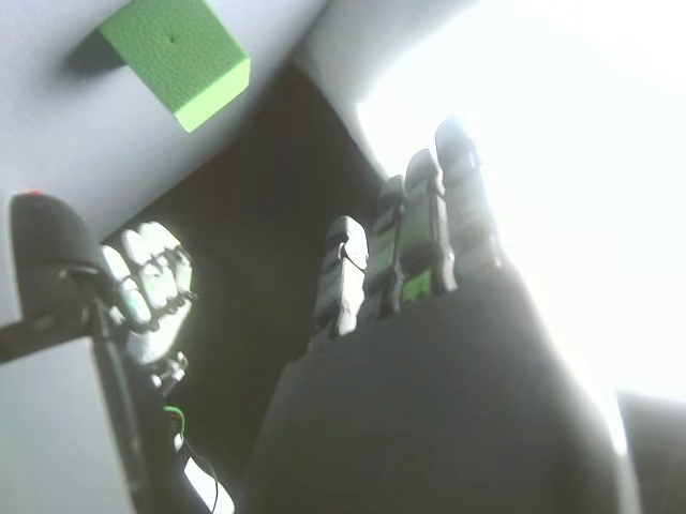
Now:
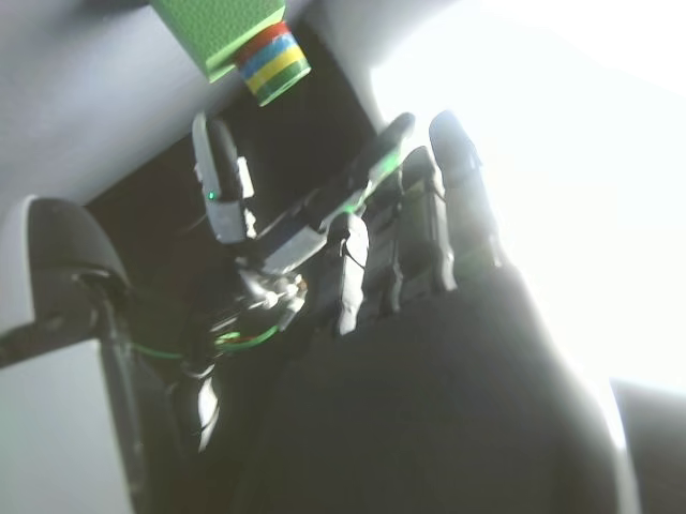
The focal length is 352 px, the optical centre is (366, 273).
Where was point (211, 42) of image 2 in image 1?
[179, 96]
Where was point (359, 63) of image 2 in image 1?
[346, 99]
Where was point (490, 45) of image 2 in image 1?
[466, 75]
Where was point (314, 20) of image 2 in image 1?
[301, 62]
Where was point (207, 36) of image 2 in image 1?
[175, 91]
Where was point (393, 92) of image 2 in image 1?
[380, 124]
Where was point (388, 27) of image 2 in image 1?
[369, 64]
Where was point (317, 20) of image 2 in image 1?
[304, 61]
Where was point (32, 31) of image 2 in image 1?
[15, 96]
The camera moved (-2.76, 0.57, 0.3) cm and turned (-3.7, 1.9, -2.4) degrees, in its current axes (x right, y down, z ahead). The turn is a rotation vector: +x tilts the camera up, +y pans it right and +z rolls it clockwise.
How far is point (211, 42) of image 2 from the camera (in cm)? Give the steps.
In image 1: (179, 96)
Lens distortion: small
Without the rotation = (179, 96) rotated by (3.7, -1.9, 2.4) degrees = (165, 54)
Disparity in x = 165 - 211 = -46 px
Pixels from centre = 165 - 366 = -201 px
Depth = (focal length × move right - pixels from centre × move ahead) / disparity = (352 × (-2.76) - (-201) × 0.3) / (-46) = (-971.52 - (-60.3)) / (-46) = -911.22 / (-46) = 19.8 cm
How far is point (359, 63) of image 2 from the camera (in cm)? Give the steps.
In image 1: (346, 99)
Lens distortion: small
Without the rotation = (346, 99) rotated by (3.7, -1.9, 2.4) degrees = (341, 68)
Disparity in x = 341 - 359 = -18 px
Pixels from centre = 341 - 366 = -25 px
Depth = (focal length × move right - pixels from centre × move ahead) / disparity = (352 × (-2.76) - (-25) × 0.3) / (-18) = (-971.52 - (-7.5)) / (-18) = -964.02 / (-18) = 53.6 cm
